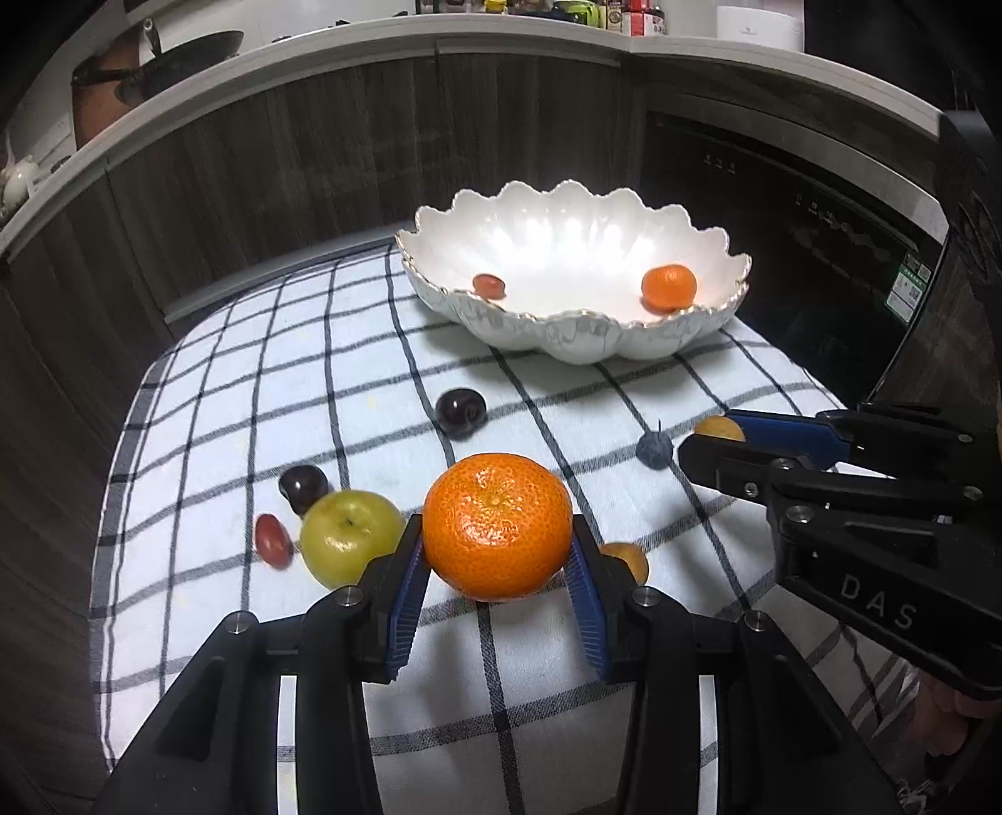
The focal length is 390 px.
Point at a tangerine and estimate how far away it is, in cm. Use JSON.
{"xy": [495, 525], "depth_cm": 9.5}
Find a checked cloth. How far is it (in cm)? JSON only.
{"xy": [329, 366], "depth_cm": 27.0}
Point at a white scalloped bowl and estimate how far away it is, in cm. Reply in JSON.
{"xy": [572, 252], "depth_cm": 37.0}
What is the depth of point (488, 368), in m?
0.263
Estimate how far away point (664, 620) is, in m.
0.067
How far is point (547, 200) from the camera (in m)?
0.368
